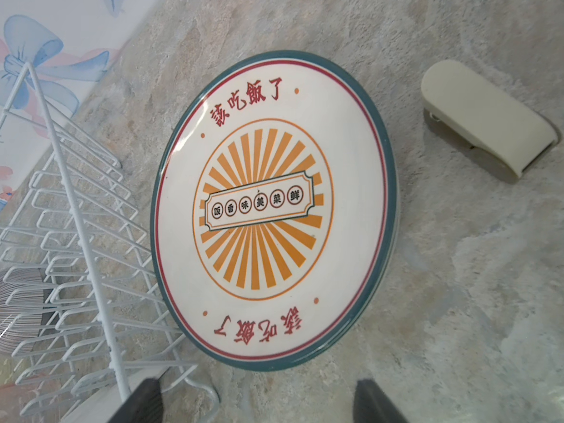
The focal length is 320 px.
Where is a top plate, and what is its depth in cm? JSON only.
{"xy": [276, 191], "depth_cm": 23.2}
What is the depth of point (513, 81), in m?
0.179
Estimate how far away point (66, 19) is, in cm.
40.8
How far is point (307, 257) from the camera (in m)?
0.211
